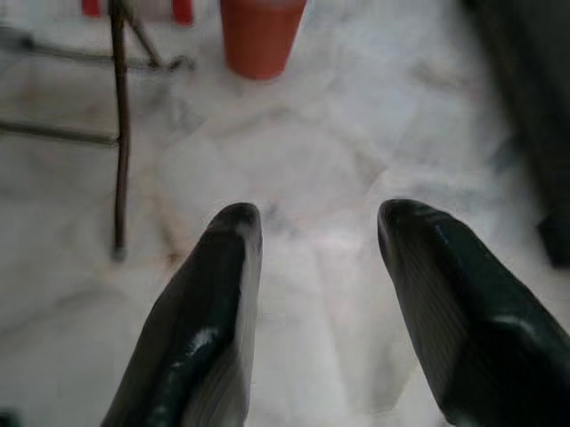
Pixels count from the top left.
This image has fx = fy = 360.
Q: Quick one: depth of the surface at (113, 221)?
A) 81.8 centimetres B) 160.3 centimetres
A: A
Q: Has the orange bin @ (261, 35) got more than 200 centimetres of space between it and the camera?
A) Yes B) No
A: B
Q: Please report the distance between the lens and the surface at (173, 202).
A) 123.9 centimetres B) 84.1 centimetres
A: B
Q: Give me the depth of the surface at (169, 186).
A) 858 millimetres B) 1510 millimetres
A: A
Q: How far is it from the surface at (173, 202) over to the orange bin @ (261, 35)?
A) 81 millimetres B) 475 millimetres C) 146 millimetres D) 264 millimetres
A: B
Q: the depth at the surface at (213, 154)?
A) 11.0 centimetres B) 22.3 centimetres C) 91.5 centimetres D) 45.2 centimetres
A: C
